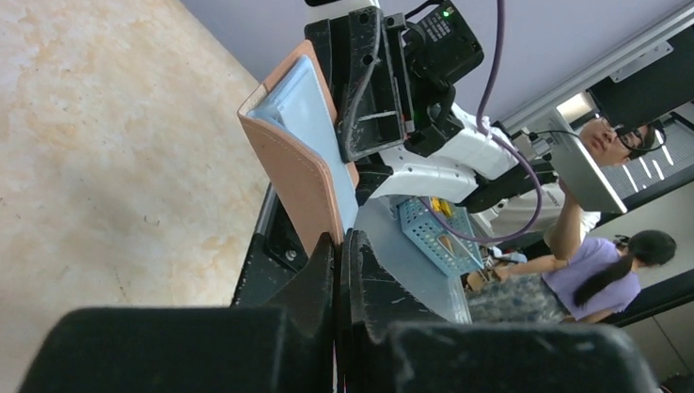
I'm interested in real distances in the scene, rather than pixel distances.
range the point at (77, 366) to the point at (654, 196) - 495cm
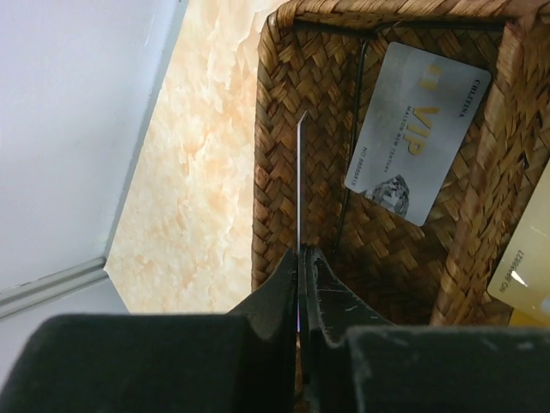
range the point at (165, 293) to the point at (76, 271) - 22cm
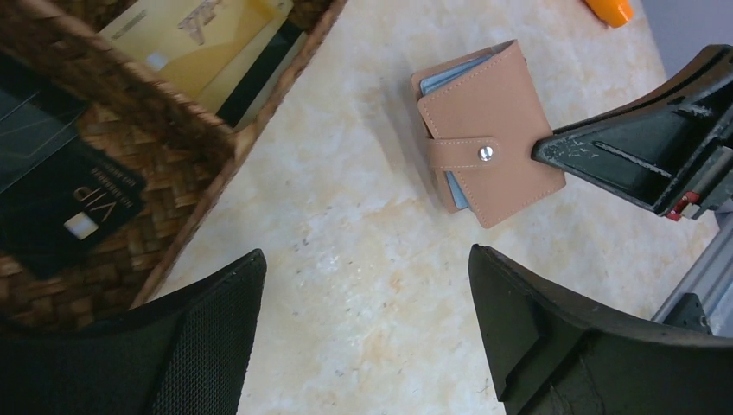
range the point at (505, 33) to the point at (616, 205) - 23cm
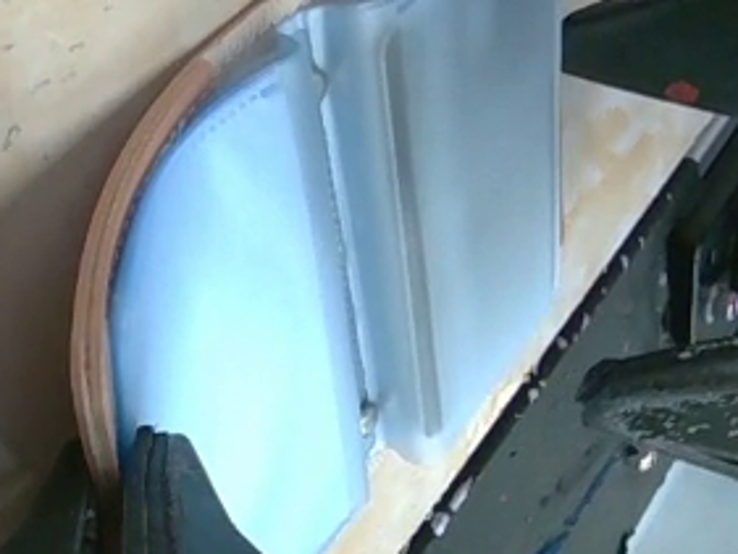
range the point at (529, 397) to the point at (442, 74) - 13cm
